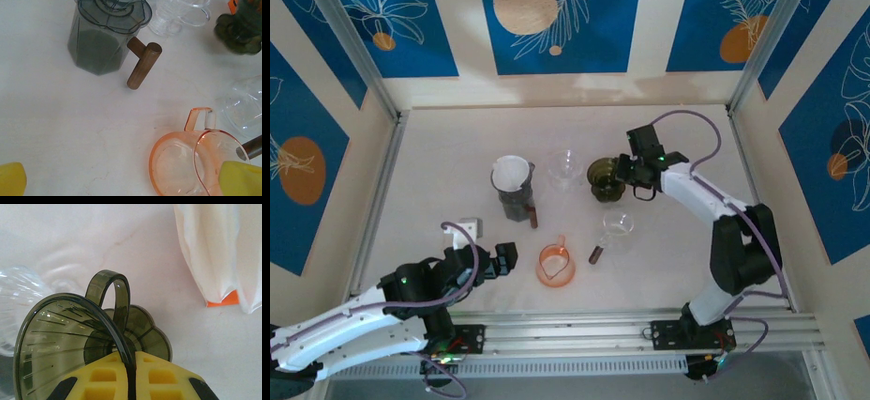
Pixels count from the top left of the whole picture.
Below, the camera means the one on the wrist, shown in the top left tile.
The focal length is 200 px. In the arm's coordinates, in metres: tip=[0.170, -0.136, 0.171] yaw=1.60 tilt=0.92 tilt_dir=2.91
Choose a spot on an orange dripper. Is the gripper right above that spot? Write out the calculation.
Orange dripper: pixel (183, 169)
Going straight down, the gripper lands at: (78, 181)
Offset right in the image ≈ 0.148 m
Offset up in the image ≈ 0.018 m
Image right, in the arm's axes = (cos(yaw), sin(yaw)) = (cos(1.60), sin(1.60)) = (-0.029, 1.000)
Image up, in the arm's axes = (-sin(yaw), cos(yaw)) = (-1.000, -0.029)
Move = offset right × image right + offset up × image up = 0.148 × (-0.029, 1.000) + 0.018 × (-1.000, -0.029) = (-0.022, 0.147) m
Goal = tip + move = (0.170, -0.136) + (-0.022, 0.147) = (0.148, 0.011) m
Distance to move = √((-0.022)² + 0.147²) = 0.149 m
Lined up (within 0.02 m)? 0.149 ≥ 0.02, so no
